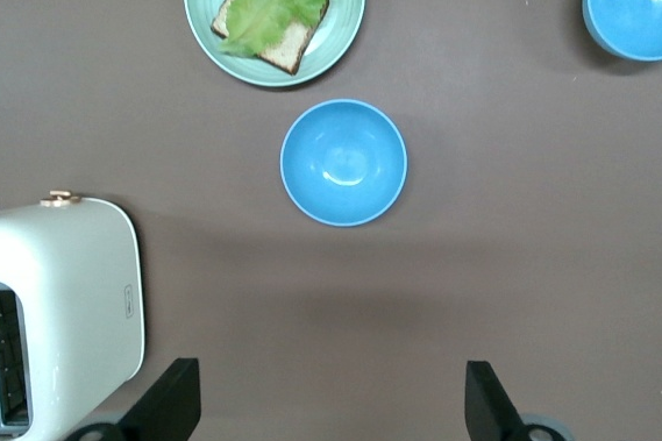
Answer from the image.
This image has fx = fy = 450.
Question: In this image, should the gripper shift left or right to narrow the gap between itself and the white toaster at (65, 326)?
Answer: Left

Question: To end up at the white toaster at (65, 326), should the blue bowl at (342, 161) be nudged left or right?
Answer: Left

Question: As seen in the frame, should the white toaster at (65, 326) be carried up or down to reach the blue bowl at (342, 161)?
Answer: Up

